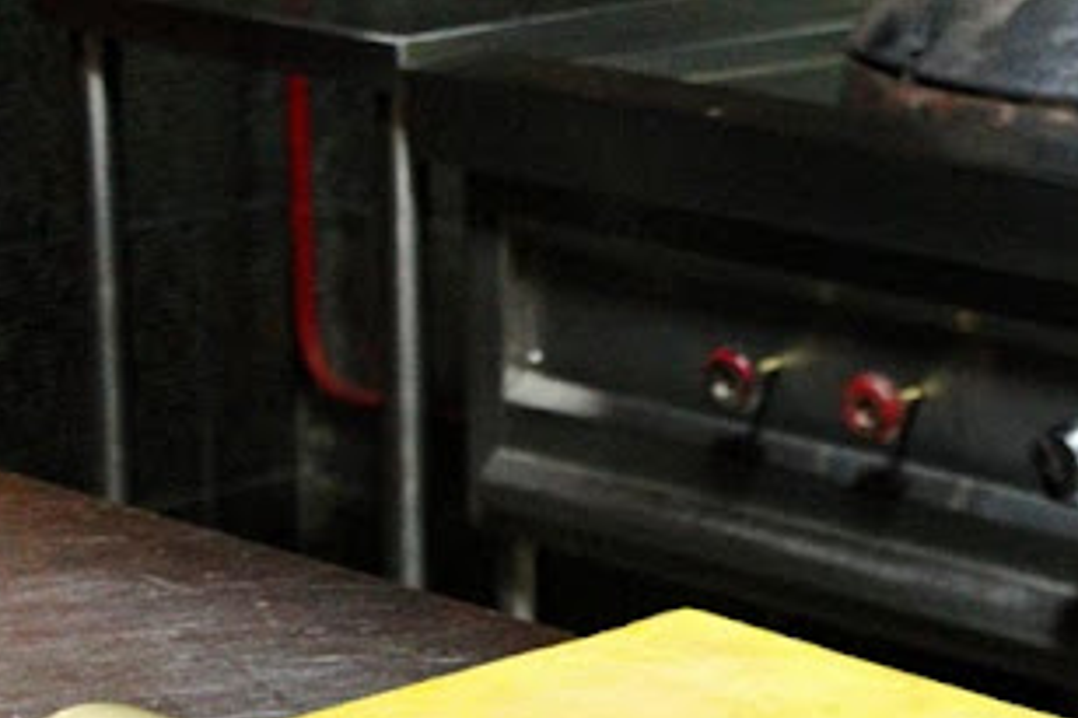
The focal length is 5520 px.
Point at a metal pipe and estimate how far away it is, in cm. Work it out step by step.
Location: (106, 260)
Opposite edges: (92, 33), (113, 499)
Size in pixels = √((113 - 92)² + (499 - 33)²) = 466 px
Actual size ≈ 28.0 cm
Distance from the camera = focal length × actual size / size in pixels = 5520 × 28.0 / 466 = 331.7 cm
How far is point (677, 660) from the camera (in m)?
1.865
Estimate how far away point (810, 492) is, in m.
2.985
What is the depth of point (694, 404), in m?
3.046
